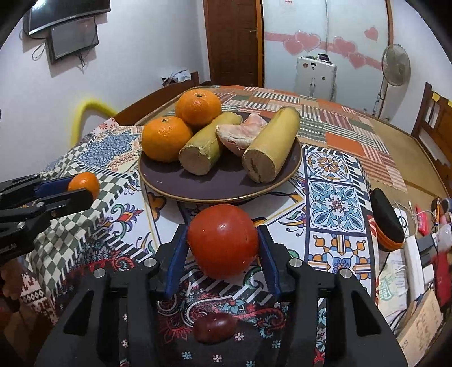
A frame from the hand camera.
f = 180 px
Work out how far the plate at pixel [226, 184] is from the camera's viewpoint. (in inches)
6.6 inches.
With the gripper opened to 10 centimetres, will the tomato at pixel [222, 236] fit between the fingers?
Yes.
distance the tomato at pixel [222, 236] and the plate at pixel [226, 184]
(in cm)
7.8 centimetres.
